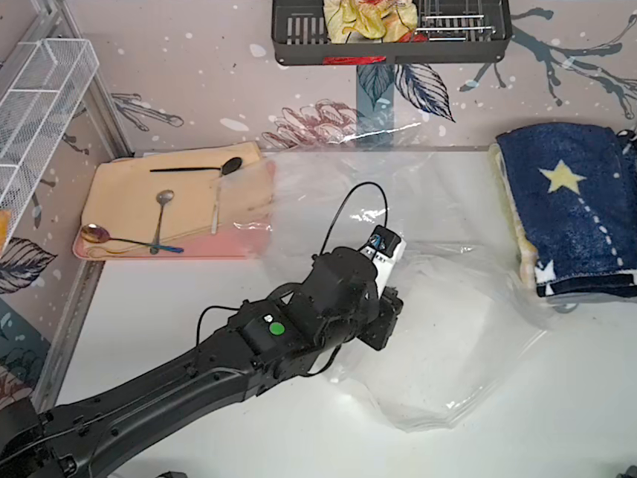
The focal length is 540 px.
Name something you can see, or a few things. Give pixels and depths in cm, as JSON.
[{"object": "silver white-handled spoon", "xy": [220, 178], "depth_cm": 116.6}, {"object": "beige wooden cutting board", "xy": [212, 187], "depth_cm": 116.7}, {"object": "pink tray", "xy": [209, 200], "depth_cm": 114.6}, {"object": "black spoon", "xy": [230, 165], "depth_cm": 120.3}]
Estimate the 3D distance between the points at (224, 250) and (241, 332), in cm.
53.8
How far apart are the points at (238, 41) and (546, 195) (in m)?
0.665
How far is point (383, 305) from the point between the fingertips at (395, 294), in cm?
10.5
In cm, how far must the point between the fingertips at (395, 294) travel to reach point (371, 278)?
20.5
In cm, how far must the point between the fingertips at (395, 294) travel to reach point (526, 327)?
21.1
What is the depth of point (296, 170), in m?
1.192
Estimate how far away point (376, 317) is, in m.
0.683
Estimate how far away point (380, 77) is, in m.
1.163
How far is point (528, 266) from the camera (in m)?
0.934
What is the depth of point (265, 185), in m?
1.176
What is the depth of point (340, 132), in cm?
125.6
